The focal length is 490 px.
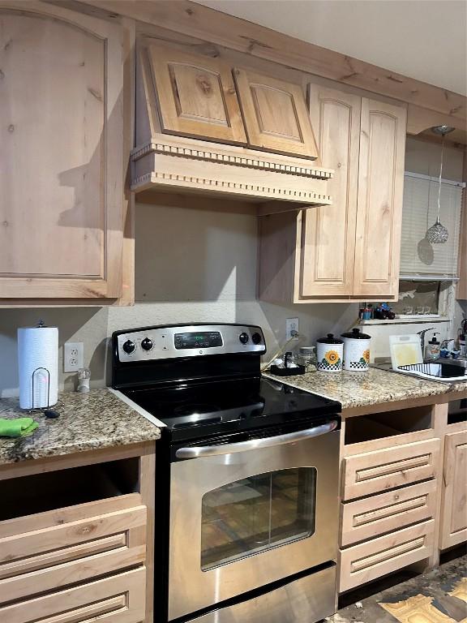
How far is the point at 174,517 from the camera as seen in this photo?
1.59 meters

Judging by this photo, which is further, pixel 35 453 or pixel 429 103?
pixel 429 103

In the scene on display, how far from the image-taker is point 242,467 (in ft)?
5.58

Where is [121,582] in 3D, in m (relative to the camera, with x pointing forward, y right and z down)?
(1.53, -0.35, 0.84)

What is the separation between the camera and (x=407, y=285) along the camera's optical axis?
3.18 metres

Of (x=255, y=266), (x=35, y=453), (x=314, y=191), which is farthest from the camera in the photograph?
(x=255, y=266)

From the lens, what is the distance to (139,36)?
1.80 metres

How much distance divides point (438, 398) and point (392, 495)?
0.50 metres

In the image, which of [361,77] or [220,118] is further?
[361,77]

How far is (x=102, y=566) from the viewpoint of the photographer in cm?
149

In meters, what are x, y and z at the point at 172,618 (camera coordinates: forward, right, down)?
(1.64, -0.20, 1.02)

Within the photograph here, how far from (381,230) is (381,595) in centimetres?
170

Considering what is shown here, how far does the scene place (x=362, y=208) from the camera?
2387mm

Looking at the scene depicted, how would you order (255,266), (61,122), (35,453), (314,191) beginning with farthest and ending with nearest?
(255,266) > (314,191) > (61,122) > (35,453)

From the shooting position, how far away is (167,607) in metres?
1.62

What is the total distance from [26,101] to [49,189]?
0.28 meters

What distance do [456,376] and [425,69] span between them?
62.9 inches

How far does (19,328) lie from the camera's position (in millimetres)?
1897

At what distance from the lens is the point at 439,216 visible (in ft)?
10.6

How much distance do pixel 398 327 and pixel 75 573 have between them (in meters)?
2.27

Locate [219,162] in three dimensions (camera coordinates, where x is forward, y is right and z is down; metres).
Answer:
(1.78, -0.05, -0.54)

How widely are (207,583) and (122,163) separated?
1.49 m
